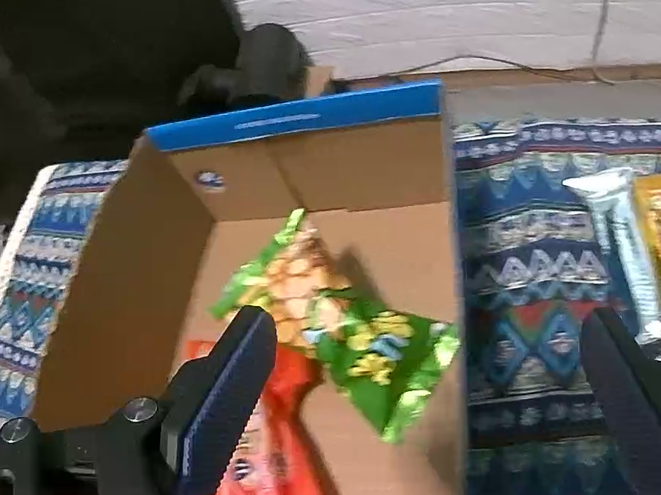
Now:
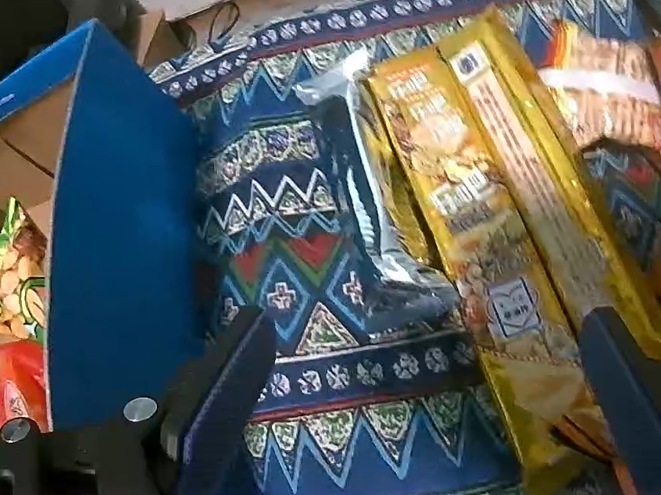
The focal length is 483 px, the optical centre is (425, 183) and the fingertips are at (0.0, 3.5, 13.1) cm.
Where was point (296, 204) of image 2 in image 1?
[573, 274]
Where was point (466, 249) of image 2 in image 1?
out of view
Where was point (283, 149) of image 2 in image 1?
[560, 229]
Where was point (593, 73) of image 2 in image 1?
out of view
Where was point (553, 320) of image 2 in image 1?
out of view
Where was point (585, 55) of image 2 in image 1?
out of view
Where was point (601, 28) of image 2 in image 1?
out of view
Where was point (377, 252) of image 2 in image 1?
[648, 317]
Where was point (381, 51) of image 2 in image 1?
[631, 168]
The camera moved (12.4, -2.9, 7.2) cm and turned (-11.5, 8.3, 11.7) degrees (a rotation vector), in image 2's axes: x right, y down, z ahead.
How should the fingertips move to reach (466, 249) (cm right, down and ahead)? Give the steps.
Same point in image 1: out of view, so can't triangulate
Depth ≈ 21.1 cm
Right of the camera = (x - centre x) · depth / focal length = (466 - 425) · 21.1 / 483 = 1.8 cm
Down from the camera = (y - centre y) · depth / focal length = (249 - 183) · 21.1 / 483 = 2.9 cm
From the fingertips = (right, down, depth) - fingertips = (1.8, 2.9, 21.1) - (0.0, 3.5, 13.1) = (1.8, -0.6, 8.0) cm
Between the fingers? no
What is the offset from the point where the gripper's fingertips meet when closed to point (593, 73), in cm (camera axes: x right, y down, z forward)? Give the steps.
Same point in image 1: out of view, so can't triangulate
Depth ≈ 23.4 cm
Right of the camera ≈ 8.7 cm
Down from the camera ≈ -5.7 cm
From the fingertips = (right, down, depth) - fingertips = (8.7, -5.7, 23.4) - (0.0, 3.5, 13.1) = (8.7, -9.2, 10.3) cm
Between the fingers? no
